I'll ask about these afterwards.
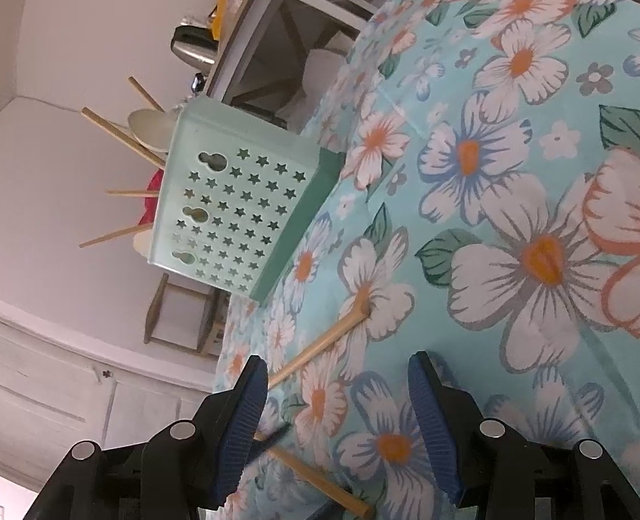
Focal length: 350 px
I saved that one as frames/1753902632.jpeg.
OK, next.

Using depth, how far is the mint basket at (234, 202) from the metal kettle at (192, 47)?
About 92.9 cm apart.
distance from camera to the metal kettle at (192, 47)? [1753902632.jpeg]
About 89.0 cm.
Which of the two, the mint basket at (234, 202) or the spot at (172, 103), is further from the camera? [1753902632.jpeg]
The spot at (172, 103) lies farther out.
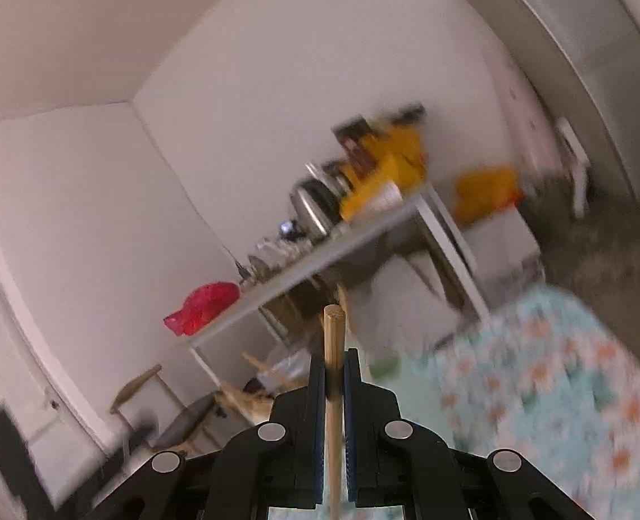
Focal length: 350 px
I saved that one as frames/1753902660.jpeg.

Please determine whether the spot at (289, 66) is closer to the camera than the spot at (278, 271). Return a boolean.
False
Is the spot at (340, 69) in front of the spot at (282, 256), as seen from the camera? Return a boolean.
False
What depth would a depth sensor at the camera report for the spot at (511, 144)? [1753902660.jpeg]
It's 178.7 cm away.
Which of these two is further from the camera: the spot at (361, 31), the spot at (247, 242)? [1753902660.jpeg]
That's the spot at (247, 242).
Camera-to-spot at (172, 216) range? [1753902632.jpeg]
Its depth is about 29.7 cm.
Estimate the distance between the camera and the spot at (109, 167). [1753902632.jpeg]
Its depth is about 202.2 cm.
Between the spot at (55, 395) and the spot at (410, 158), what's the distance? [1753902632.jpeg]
Somewhere around 205.5 cm.
